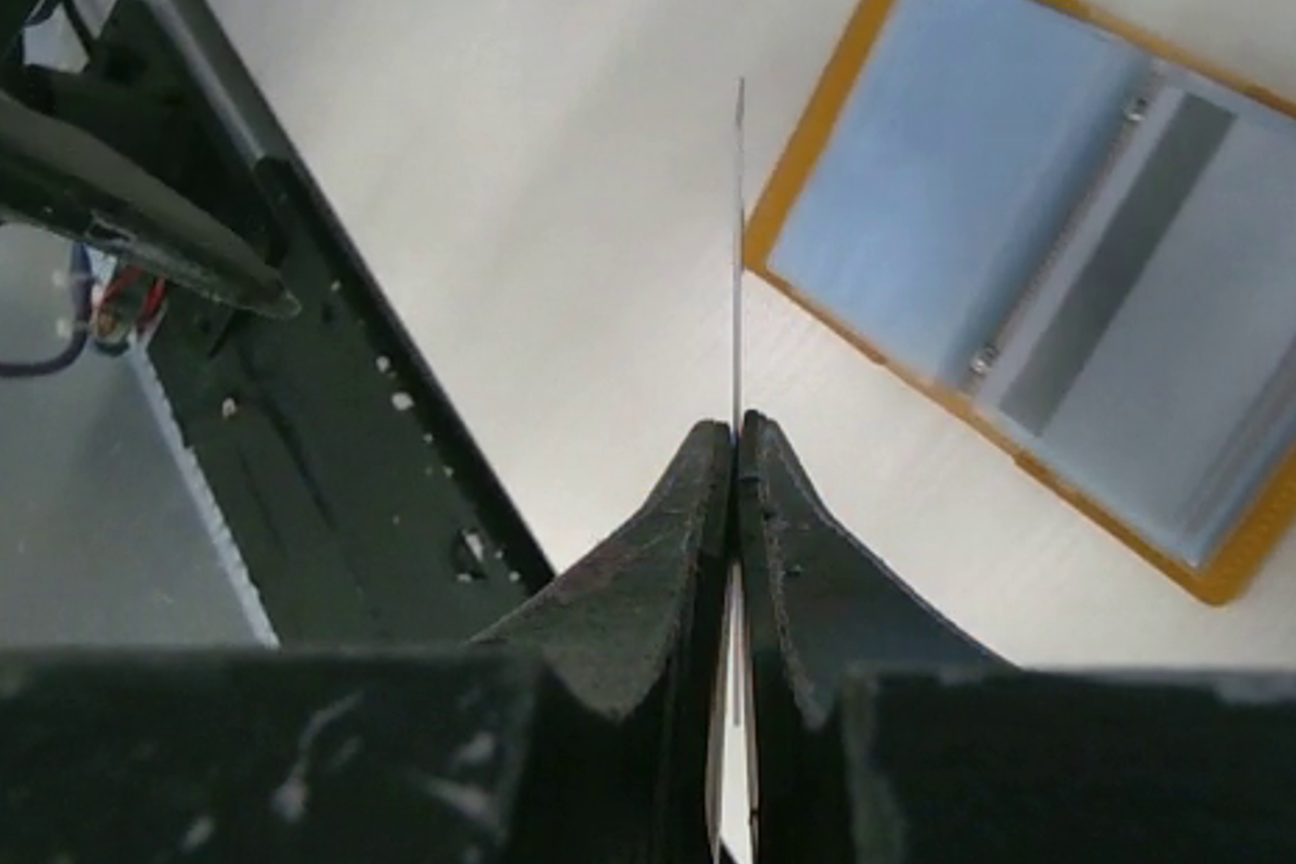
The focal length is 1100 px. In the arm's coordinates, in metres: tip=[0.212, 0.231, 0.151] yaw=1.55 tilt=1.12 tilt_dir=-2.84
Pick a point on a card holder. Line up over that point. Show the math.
Card holder: pixel (1171, 285)
Where the gripper would land: (1046, 454)
Error right in the picture: about 0.030 m
Error up in the picture: about 0.038 m
Picture right, in the arm's axes = (cos(yaw), sin(yaw)) = (cos(1.55), sin(1.55)) = (0.021, 1.000)
Picture up, in the arm's axes = (-sin(yaw), cos(yaw)) = (-1.000, 0.021)
Move = error right * picture right + error up * picture up = 0.030 * (0.021, 1.000) + 0.038 * (-1.000, 0.021) = (-0.037, 0.031) m
Target = tip + move = (0.212, 0.231) + (-0.037, 0.031) = (0.175, 0.262) m
Length of the move = sqrt((-0.037)^2 + 0.031^2) = 0.048 m
Lined up already (within 0.02 m)? 0.048 >= 0.02, so no
